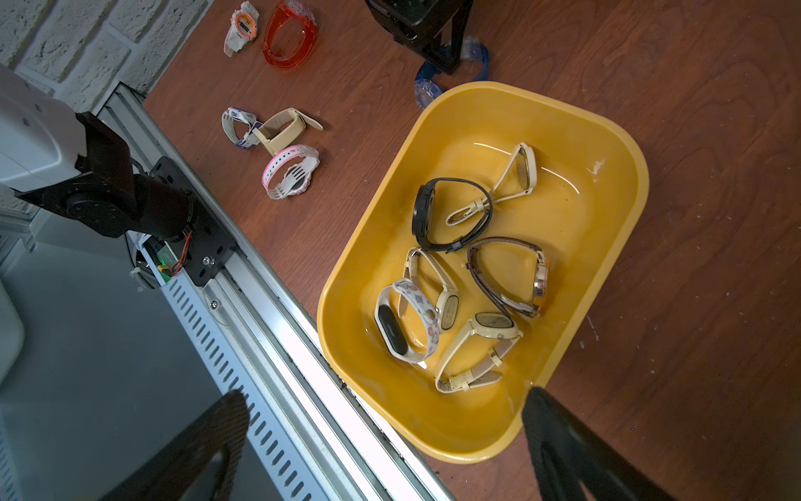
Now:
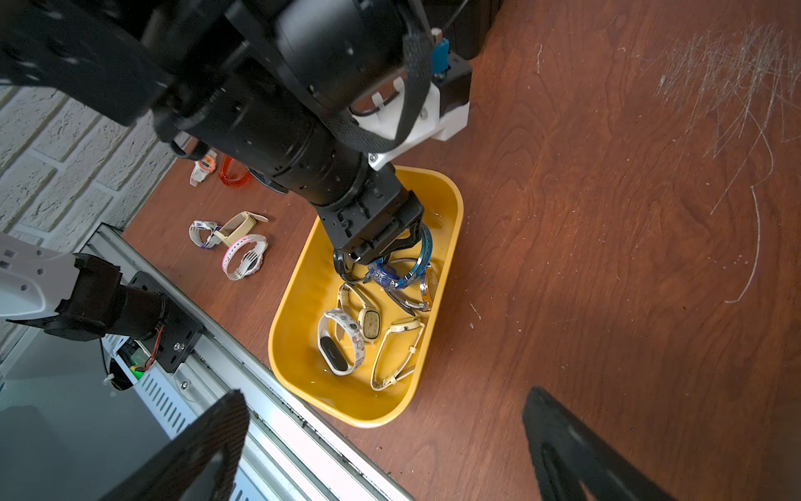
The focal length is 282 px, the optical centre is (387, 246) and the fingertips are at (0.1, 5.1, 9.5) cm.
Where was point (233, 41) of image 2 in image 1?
out of view
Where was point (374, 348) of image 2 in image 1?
[444, 339]
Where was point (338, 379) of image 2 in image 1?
[395, 364]
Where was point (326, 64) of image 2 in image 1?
out of view
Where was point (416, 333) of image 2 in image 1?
[509, 341]
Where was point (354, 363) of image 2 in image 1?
[421, 352]
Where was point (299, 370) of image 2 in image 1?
[346, 337]
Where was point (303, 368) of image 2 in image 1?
[351, 336]
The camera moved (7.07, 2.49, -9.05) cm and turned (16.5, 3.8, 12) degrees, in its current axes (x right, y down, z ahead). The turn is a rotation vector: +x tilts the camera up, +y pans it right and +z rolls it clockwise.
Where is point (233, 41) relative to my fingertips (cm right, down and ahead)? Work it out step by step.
Match in image 1: out of view, so can't triangulate
Depth by eye ≈ 11.1 cm
Right of the camera ≈ -6.1 cm
Down from the camera ≈ -7.5 cm
From the fingertips = (right, down, depth) - fingertips = (-6.1, -7.5, 11.1) - (0.1, 5.1, 9.5) = (-6.2, -12.6, 1.6) cm
Is that point where the fingertips would close? no
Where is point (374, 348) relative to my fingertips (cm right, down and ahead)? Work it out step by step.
Match in image 1: (444, 339)
Lens distortion: small
Corrected for the turn = (444, 339) rotated by (-16.5, -3.8, -12) degrees = (461, 424)
Shift in x = 461 - 374 = 87 px
Pixels from centre = 461 - 387 = 74 px
Depth = (focal length · move right - pixels from centre · move ahead) / shift = (282 · 7.07 - 74 · (-9.05)) / 87 = (1993.74 - (-669.7)) / 87 = 2663.44 / 87 = 30.6 cm
Right of the camera ≈ -1.4 cm
Down from the camera ≈ 10.3 cm
From the fingertips = (right, down, depth) - fingertips = (-1.4, 10.3, 30.6) - (0.1, 5.1, 9.5) = (-1.5, 5.2, 21.1) cm
Is that point where the fingertips would close? no
